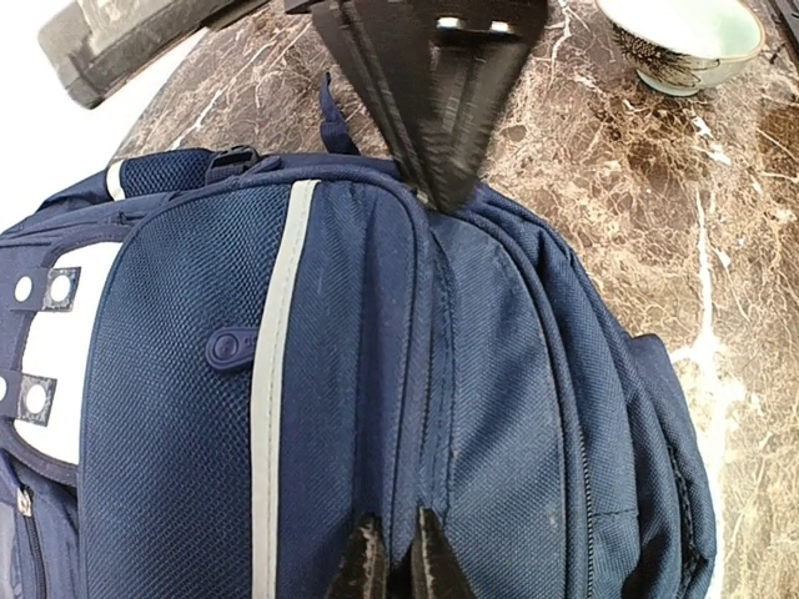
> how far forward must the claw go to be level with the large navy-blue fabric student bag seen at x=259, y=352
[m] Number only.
0.048
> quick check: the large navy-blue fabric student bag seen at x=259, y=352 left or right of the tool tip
left
